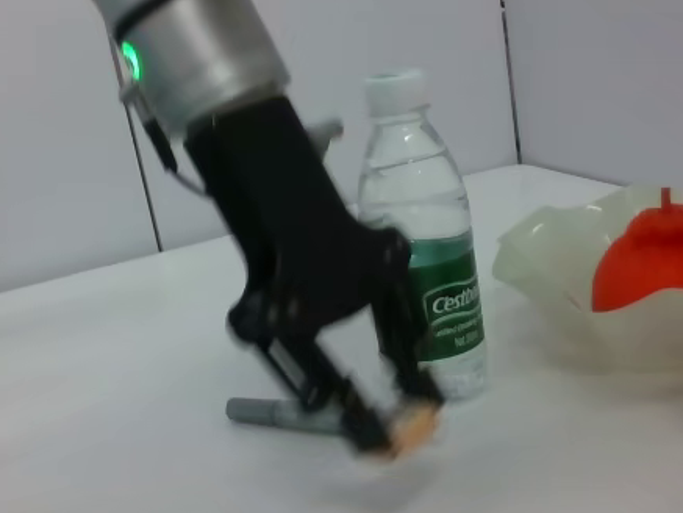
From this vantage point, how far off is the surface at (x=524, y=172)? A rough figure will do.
About 98cm from the camera.
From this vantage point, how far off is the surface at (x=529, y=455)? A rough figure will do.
About 45cm from the camera.
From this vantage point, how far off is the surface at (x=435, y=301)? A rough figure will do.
About 49cm from the camera.
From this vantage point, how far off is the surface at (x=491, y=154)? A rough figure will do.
About 102cm from the camera.
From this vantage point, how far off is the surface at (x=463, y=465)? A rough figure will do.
About 45cm from the camera.
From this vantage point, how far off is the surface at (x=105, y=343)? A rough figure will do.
About 70cm from the camera.
